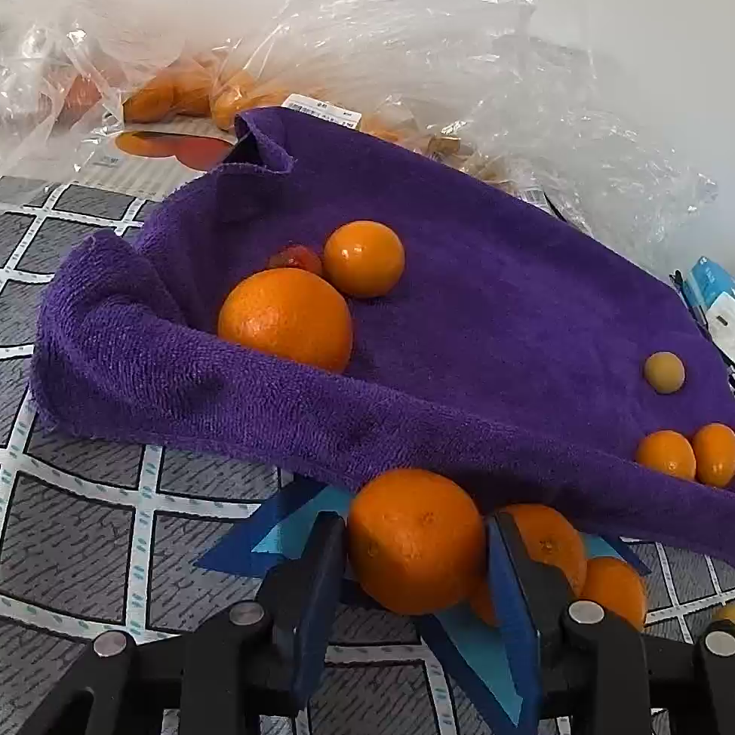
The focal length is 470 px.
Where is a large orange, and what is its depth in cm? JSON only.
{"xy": [419, 548], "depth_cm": 10.7}
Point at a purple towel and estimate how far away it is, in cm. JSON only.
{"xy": [495, 371], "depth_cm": 20.5}
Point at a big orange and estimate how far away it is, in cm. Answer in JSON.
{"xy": [554, 542], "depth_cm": 12.7}
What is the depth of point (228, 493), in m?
0.124
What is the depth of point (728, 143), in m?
0.395
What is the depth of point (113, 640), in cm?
6.3
